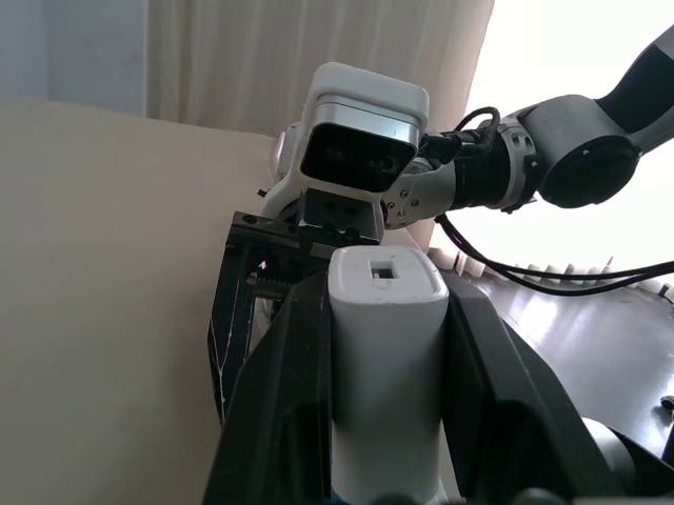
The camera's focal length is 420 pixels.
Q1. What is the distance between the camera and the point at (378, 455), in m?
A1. Somewhere near 0.081 metres.

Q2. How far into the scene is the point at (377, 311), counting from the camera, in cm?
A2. Its depth is about 7.3 centimetres.

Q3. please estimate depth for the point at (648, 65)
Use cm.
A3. That's 25.6 centimetres.

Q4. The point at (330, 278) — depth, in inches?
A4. 3.3 inches, roughly.

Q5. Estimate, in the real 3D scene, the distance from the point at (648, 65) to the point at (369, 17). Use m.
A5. ~1.161 metres

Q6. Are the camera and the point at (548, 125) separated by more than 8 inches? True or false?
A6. true

